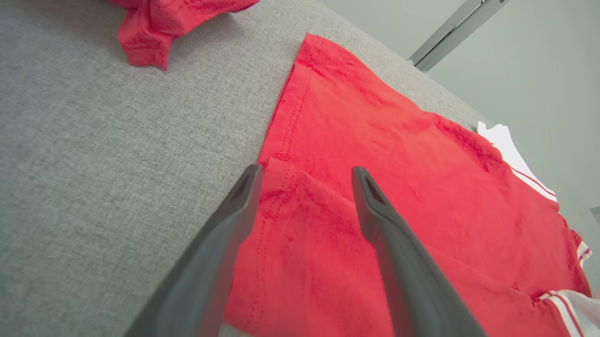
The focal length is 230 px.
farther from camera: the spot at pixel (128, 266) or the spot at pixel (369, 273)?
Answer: Of the spot at pixel (128, 266) and the spot at pixel (369, 273), the one sitting further away is the spot at pixel (369, 273).
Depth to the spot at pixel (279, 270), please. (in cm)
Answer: As far as I can tell, the spot at pixel (279, 270) is 12.2 centimeters from the camera.
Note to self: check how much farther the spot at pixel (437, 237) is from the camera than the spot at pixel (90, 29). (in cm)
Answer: Measured from the camera, the spot at pixel (437, 237) sits behind the spot at pixel (90, 29) by 4.2 centimeters.
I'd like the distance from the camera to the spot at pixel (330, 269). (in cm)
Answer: The spot at pixel (330, 269) appears at a camera distance of 13.1 centimeters.
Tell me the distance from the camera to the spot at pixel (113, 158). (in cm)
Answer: As far as I can tell, the spot at pixel (113, 158) is 11.7 centimeters from the camera.
